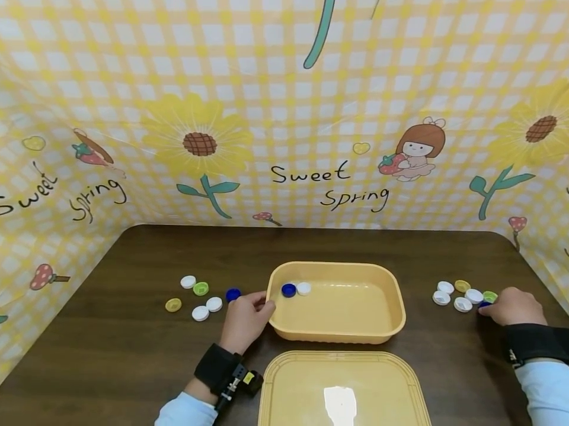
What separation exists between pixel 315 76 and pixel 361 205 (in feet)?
1.147

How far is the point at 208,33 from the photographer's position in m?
0.381

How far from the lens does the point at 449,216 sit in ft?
2.272

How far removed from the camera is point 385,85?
448mm

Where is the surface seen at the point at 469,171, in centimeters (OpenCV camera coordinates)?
(38.6, -9.6, 58.4)

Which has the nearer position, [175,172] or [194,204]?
[175,172]

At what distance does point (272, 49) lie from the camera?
15.50 inches

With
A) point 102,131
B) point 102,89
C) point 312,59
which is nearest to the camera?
point 312,59

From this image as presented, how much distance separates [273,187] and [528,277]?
59.8 centimetres

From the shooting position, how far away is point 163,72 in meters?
0.423

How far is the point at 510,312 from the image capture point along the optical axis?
0.444 metres

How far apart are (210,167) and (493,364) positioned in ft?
2.070

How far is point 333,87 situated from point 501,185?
0.461 metres

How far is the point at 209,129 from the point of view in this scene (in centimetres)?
49.1

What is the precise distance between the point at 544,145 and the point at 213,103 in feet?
2.048

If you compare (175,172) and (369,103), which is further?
(175,172)

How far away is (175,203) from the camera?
2.210ft

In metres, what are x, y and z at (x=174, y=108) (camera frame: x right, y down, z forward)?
(-0.173, -0.183, 0.464)

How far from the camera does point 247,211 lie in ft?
2.303

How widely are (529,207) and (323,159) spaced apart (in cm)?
49.1

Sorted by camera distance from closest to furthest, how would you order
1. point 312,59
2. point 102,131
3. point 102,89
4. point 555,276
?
point 312,59
point 102,89
point 102,131
point 555,276

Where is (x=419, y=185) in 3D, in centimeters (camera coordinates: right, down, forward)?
(29.5, -6.7, 61.7)

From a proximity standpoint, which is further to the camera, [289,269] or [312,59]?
[289,269]
